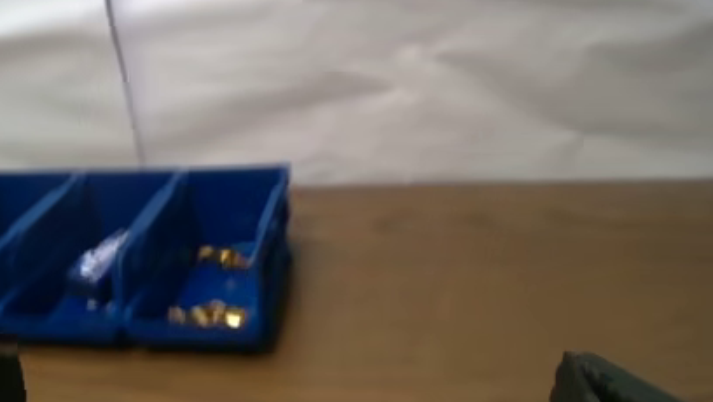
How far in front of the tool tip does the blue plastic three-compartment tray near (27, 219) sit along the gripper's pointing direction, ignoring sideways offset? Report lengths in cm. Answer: 29.8 centimetres.
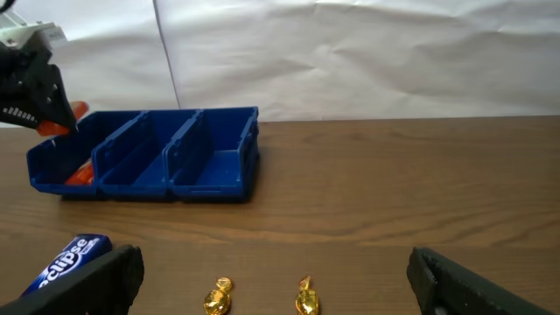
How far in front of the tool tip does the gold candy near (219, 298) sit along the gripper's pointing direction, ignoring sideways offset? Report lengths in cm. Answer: 9.2 centimetres.
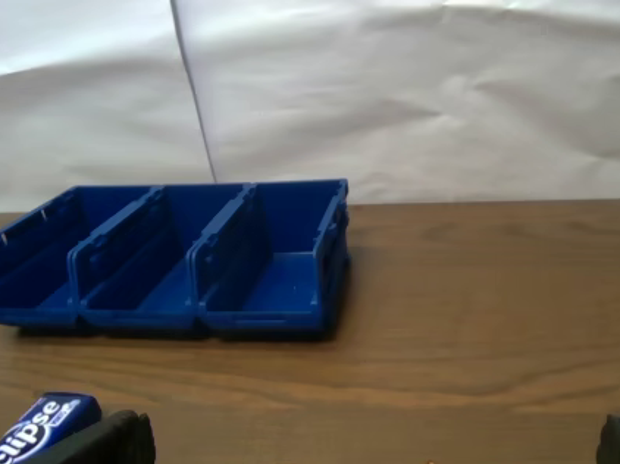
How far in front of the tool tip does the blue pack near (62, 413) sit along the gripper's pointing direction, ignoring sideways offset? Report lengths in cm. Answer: 14.4 centimetres.
